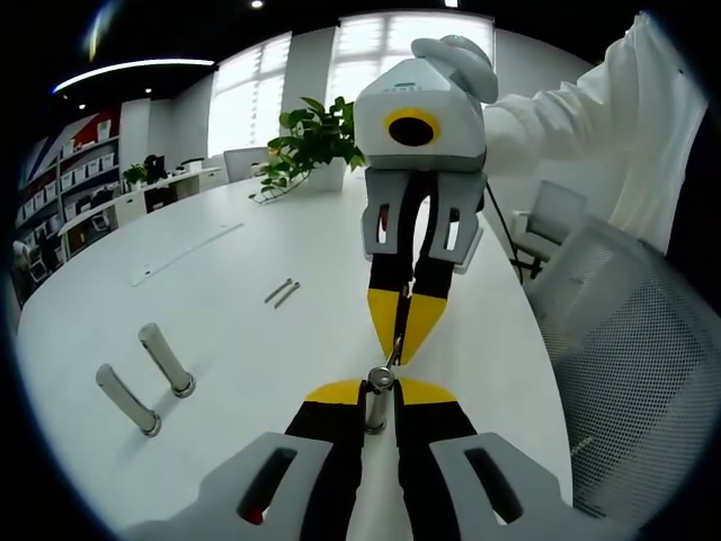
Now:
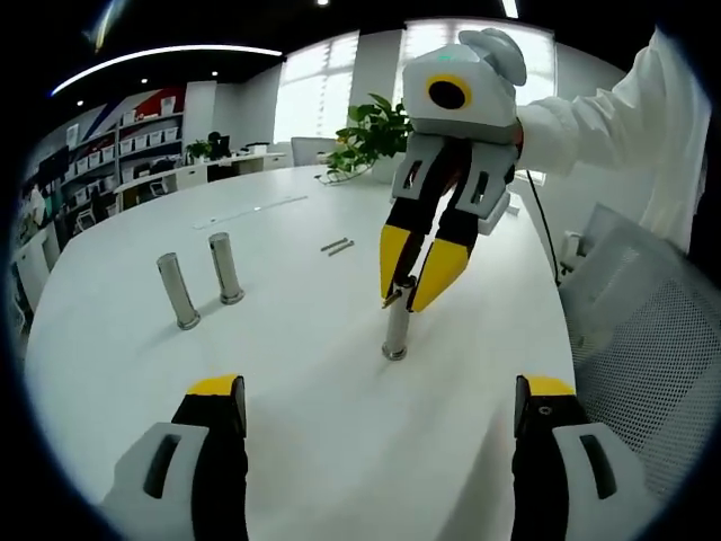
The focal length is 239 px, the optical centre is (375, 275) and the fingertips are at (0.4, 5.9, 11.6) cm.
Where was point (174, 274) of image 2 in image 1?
[116, 387]
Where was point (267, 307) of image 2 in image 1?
[221, 392]
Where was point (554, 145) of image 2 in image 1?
[518, 152]
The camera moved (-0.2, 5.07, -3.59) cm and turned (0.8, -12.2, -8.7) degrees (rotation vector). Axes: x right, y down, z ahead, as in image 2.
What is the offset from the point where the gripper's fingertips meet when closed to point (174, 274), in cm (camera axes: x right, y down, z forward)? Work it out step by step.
In image 1: (116, 387)
Lens distortion: too large to triangulate
Depth by eye ≈ 13.9 cm
Right of the camera ≈ -15.9 cm
Down from the camera ≈ -0.1 cm
Offset = (right, down, depth) - fingertips = (-15.9, -0.1, 13.9) - (0.4, 5.9, 11.6) = (-16.3, -6.0, 2.3) cm
Is that point where the fingertips would close? no
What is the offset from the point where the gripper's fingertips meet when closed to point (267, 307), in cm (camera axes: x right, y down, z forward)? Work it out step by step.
In image 1: (221, 392)
Lens distortion: too large to triangulate
Depth by eye ≈ 20.3 cm
Right of the camera ≈ -10.0 cm
Down from the camera ≈ 3.0 cm
Offset = (right, down, depth) - fingertips = (-10.0, 3.0, 20.3) - (0.4, 5.9, 11.6) = (-10.4, -2.9, 8.7) cm
Is that point where the fingertips would close? no
